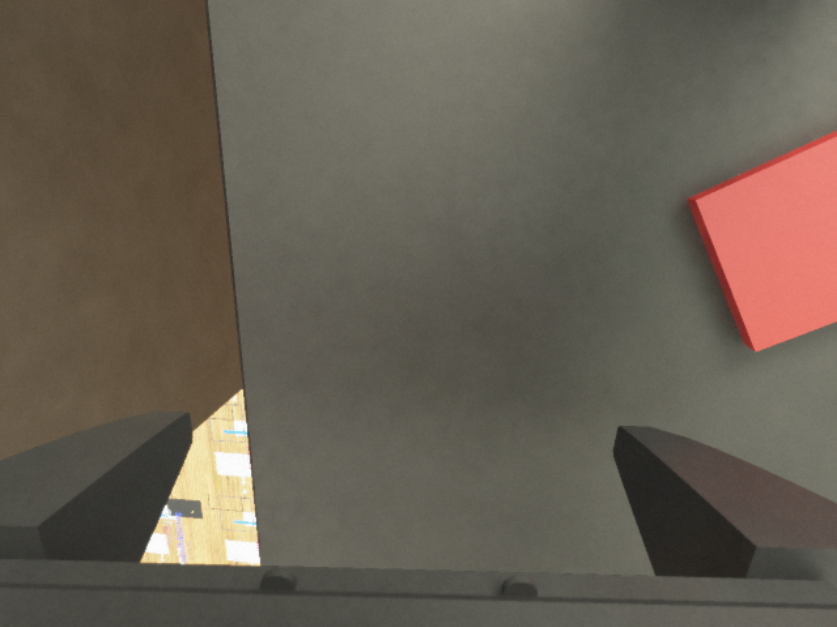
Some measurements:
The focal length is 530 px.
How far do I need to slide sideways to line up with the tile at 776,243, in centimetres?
right by 9.8 centimetres
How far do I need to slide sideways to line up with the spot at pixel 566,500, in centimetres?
right by 5.3 centimetres
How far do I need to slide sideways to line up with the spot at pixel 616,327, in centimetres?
right by 6.2 centimetres
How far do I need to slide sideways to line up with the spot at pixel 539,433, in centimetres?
right by 4.2 centimetres
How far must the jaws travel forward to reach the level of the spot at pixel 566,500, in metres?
0.027 metres
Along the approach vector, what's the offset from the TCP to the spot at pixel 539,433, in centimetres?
3.1 centimetres
